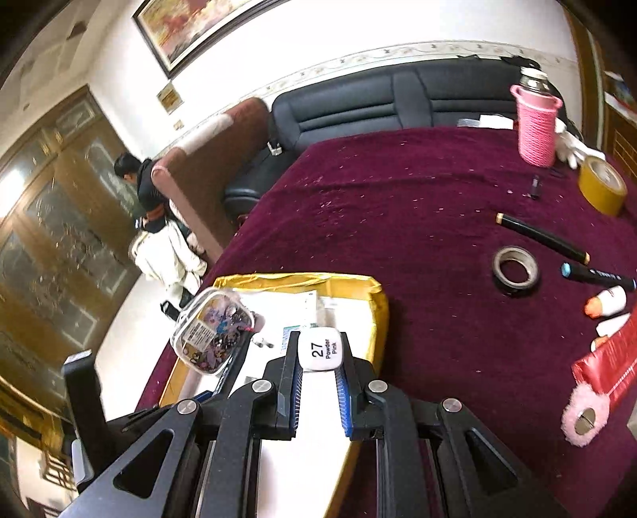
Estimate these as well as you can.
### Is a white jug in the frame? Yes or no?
No.

### How far off is the maroon cloth at [418, 222] from whoever took this picture (metres)? Leave out the unit.
0.304

